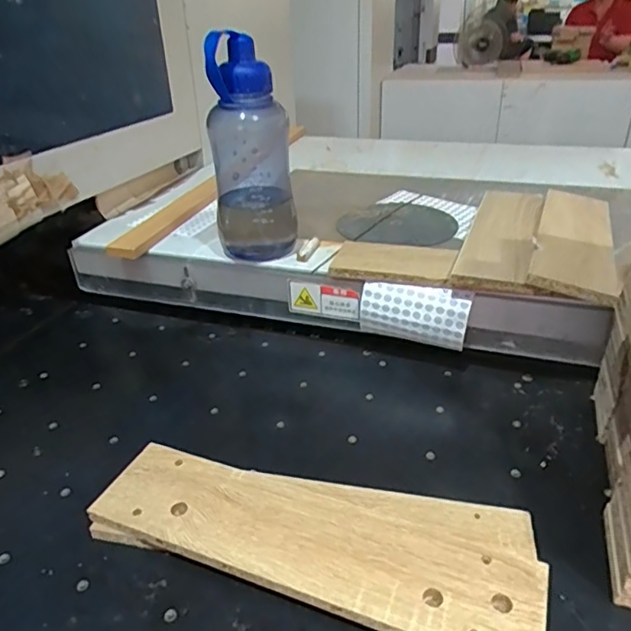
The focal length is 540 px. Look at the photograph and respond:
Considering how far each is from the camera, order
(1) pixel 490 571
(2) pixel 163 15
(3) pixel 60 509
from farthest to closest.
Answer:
(2) pixel 163 15 > (3) pixel 60 509 > (1) pixel 490 571

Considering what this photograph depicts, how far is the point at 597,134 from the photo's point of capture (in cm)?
215.2

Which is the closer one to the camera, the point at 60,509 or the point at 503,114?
the point at 60,509

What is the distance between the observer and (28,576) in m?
0.454

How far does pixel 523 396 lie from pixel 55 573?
0.510 m

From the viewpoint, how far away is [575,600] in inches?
16.38

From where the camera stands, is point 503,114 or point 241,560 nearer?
point 241,560

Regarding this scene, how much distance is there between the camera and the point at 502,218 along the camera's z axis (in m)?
0.779

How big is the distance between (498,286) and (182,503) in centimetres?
39.8

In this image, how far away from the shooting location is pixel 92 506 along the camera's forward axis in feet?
1.581

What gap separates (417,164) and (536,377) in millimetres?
606

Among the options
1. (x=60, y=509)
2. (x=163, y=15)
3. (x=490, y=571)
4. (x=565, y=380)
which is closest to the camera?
(x=490, y=571)

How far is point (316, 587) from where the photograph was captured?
410 millimetres

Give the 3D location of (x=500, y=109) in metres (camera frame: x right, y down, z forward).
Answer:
(0.803, -0.893, 2.338)

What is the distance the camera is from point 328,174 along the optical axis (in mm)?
1091

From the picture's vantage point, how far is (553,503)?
1.653 feet

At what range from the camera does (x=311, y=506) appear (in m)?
0.475

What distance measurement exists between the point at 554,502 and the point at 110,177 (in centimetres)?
84.6

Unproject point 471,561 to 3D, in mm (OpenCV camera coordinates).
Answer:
(122, 193, 422)

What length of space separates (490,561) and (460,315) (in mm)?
287

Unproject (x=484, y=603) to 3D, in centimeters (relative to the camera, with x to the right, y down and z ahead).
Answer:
(12.3, 21.0, 39.2)

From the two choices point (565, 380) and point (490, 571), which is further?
point (565, 380)

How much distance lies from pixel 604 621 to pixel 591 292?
12.12 inches
